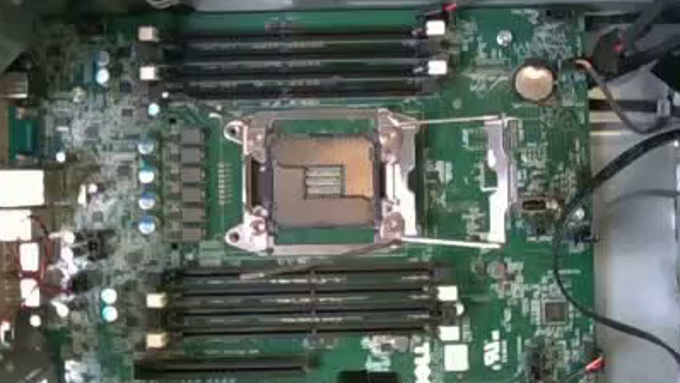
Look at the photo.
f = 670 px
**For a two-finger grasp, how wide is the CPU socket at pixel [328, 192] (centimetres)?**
around 8.8cm

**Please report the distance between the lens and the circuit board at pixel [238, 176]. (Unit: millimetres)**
around 358mm

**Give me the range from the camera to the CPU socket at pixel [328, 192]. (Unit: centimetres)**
around 35.6cm

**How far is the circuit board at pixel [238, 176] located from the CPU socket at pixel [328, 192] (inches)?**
around 1.9in

